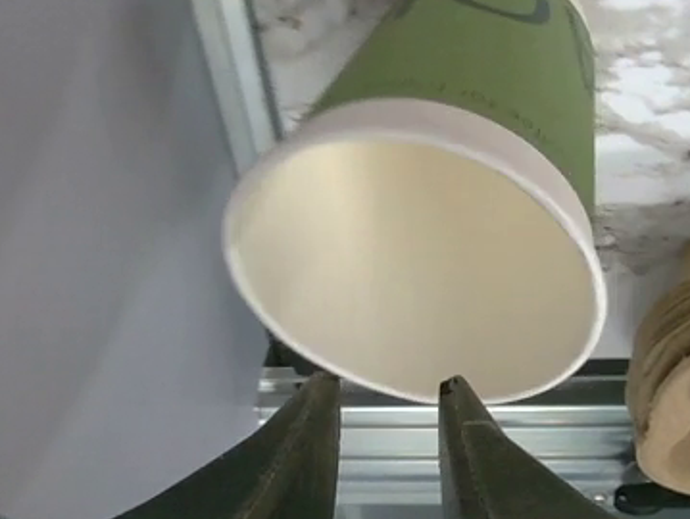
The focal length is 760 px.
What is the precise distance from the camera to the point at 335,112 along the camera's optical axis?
6.22 inches

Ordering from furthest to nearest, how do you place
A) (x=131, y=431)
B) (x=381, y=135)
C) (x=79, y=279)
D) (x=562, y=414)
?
(x=562, y=414), (x=131, y=431), (x=79, y=279), (x=381, y=135)

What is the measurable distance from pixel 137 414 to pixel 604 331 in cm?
20.3

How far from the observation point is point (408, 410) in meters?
0.384

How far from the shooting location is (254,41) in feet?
0.877

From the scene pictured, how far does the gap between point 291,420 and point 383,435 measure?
297 mm

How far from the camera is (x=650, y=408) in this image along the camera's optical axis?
0.835ft

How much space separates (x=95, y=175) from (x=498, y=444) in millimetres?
161

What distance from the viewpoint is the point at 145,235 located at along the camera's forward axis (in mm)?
255

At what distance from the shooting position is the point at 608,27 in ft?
0.788

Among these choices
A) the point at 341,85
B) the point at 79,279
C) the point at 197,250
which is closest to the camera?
the point at 341,85

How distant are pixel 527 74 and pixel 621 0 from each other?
83mm

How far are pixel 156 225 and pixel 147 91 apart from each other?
4.4cm

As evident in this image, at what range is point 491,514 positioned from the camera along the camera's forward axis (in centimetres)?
7.6

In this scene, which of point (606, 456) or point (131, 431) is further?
point (606, 456)

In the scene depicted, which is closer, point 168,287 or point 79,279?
point 79,279

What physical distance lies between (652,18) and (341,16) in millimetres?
101

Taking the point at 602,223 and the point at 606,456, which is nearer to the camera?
the point at 602,223

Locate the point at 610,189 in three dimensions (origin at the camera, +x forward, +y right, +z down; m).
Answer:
(0.281, 0.102, -0.027)

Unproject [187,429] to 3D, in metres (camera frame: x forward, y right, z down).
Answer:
(0.291, -0.059, 0.065)

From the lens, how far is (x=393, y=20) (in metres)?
0.205

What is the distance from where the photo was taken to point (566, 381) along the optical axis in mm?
360

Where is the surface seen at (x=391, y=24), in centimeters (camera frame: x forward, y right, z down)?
(20.2, 1.3, -6.2)
